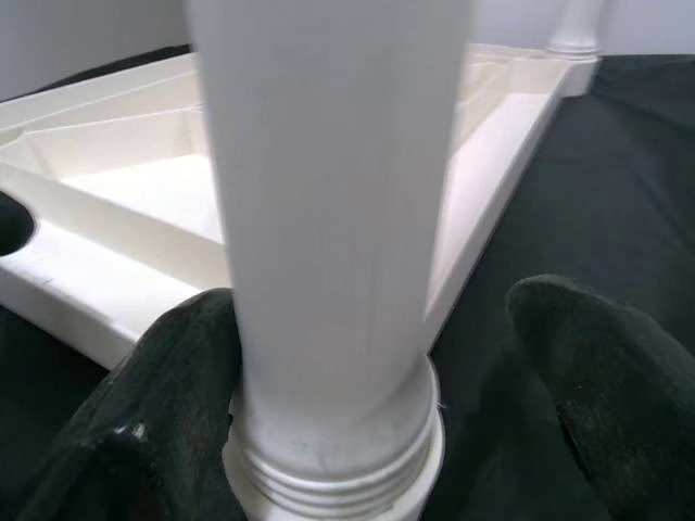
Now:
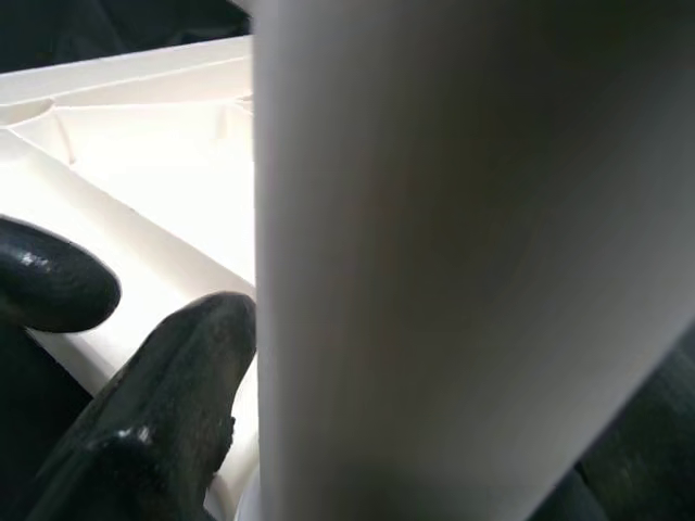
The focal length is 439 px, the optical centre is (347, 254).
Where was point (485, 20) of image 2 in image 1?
out of view
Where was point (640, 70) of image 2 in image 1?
out of view
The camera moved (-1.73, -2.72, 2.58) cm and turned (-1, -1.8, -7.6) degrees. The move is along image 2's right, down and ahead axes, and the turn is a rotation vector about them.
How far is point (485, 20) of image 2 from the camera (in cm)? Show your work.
In image 1: out of view, so can't triangulate
Depth ~ 3.8 cm
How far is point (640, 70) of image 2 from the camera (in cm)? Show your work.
In image 1: out of view, so can't triangulate
Depth ~ 4.0 cm
